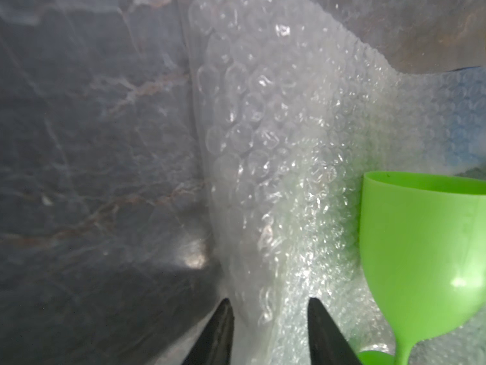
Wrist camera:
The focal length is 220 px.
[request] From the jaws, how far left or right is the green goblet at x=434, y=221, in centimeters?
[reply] right 8.7
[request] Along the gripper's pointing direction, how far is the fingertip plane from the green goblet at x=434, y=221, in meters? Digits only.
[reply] 0.031
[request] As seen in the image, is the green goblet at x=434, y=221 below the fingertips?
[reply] no
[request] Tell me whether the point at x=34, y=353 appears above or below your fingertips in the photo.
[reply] below
